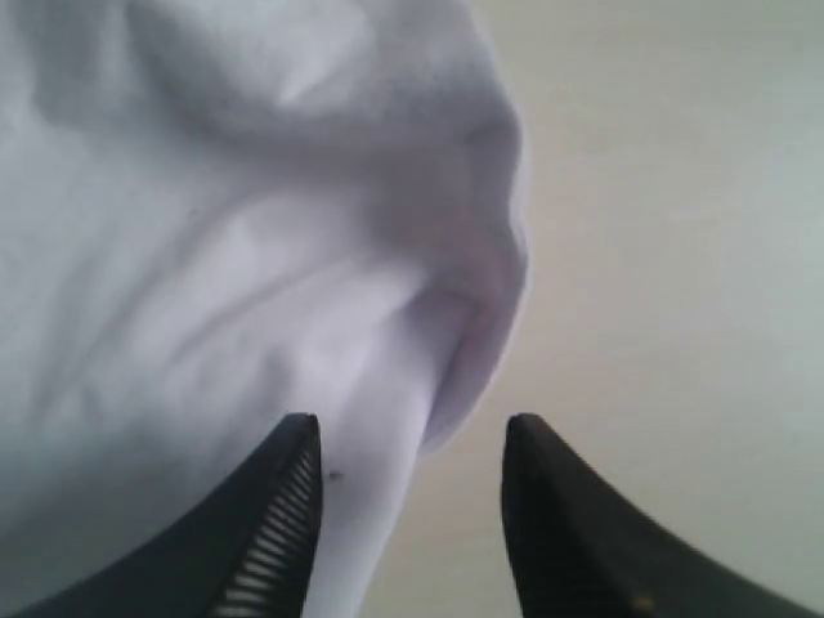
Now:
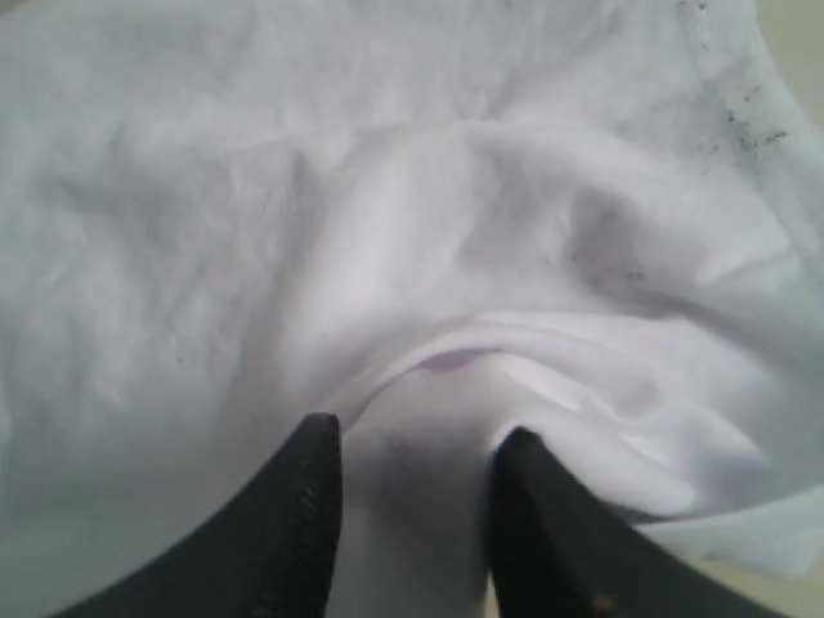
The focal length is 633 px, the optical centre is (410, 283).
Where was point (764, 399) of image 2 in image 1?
[353, 244]
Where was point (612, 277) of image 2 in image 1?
[191, 132]
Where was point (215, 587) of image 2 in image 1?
on the gripper
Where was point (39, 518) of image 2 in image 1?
out of view
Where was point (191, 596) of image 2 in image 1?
on the gripper
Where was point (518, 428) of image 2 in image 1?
on the gripper
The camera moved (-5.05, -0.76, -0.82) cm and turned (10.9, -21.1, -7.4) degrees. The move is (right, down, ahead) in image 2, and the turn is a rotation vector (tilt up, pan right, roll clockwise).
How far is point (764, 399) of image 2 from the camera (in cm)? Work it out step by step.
Match in image 1: (353, 244)
Lens distortion: small
Corrected for the turn = (353, 244) rotated by (-10.9, 21.1, 7.4) degrees = (589, 375)
Parallax in x = 589 - 764 = -175 px
Pixels from centre = 589 - 410 = 179 px
Depth = (focal length * move right - pixels from centre * move ahead) / parallax = (633 * (-5.05) - 179 * (-0.82)) / (-175) = (-3196.65 - (-146.78)) / (-175) = -3049.87 / (-175) = 17.4 cm
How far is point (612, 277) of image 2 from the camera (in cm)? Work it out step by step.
Match in image 1: (191, 132)
Lens distortion: small
Corrected for the turn = (191, 132) rotated by (-10.9, 21.1, 7.4) degrees = (447, 250)
Parallax in x = 447 - 612 = -165 px
Pixels from centre = 447 - 410 = 37 px
Depth = (focal length * move right - pixels from centre * move ahead) / parallax = (633 * (-5.05) - 37 * (-0.82)) / (-165) = (-3196.65 - (-30.34)) / (-165) = -3166.31 / (-165) = 19.2 cm
